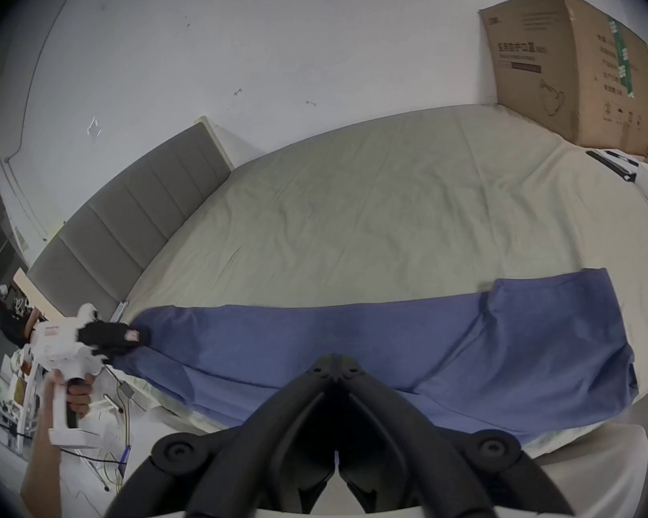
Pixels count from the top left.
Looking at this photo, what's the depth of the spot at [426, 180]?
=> 40.4 cm
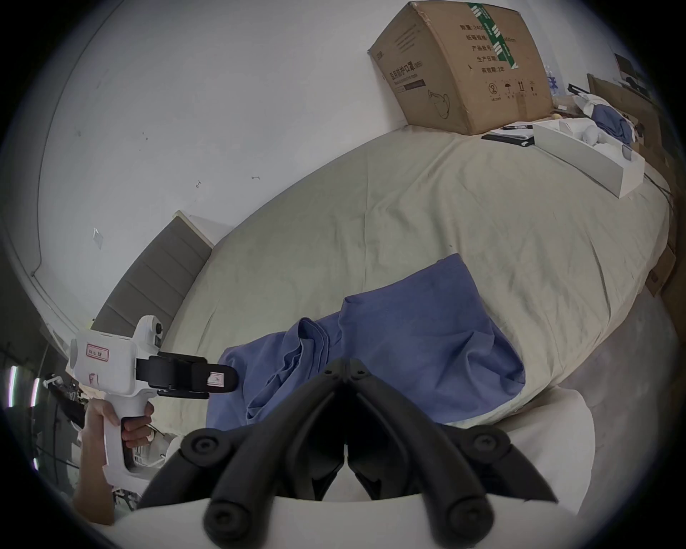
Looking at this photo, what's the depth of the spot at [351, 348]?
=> 21.1 cm
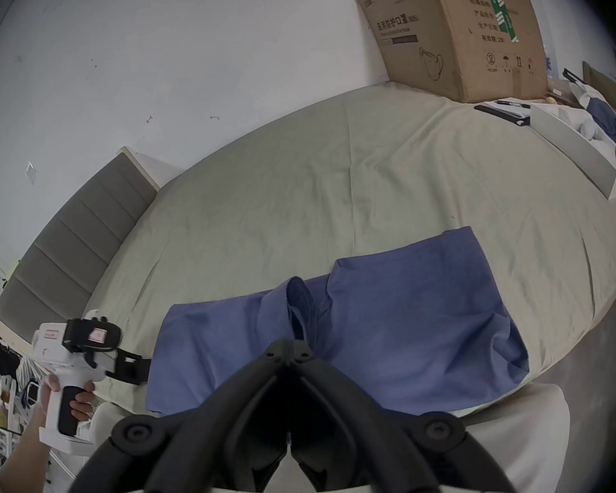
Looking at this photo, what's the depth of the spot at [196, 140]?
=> 102.1 cm
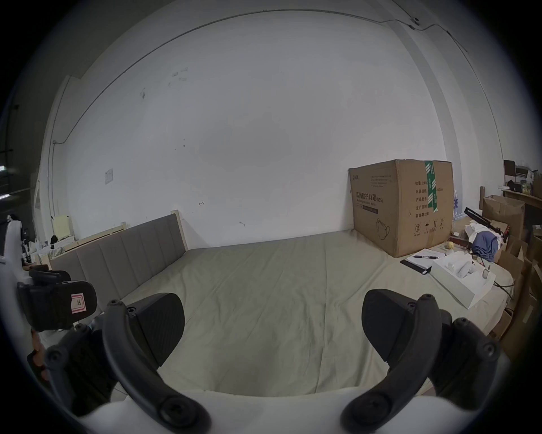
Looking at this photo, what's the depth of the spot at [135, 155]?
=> 124.9 cm
